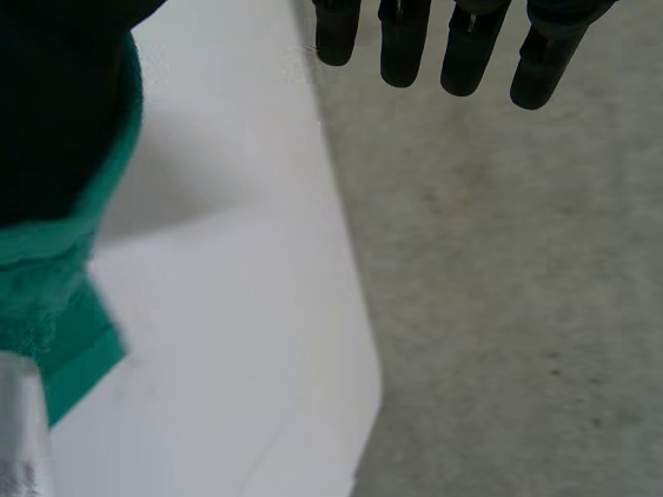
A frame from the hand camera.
Seen from the camera, the surface at (376,429) lies at a depth of sixty-four centimetres.
Measured from the camera, the surface at (88,378) is nineteen centimetres away.
Measured from the camera, the surface at (110,309) is twenty-one centimetres away.
By my estimate, the surface at (110,251) is twenty-two centimetres from the camera.
Along the camera's viewing axis, the surface at (489,350) is fifty-seven centimetres out.
A string stretched from the surface at (110,309) to the surface at (376,429) would measure fifty-one centimetres.
The surface at (346,417) lies at roughly forty-seven centimetres from the camera.
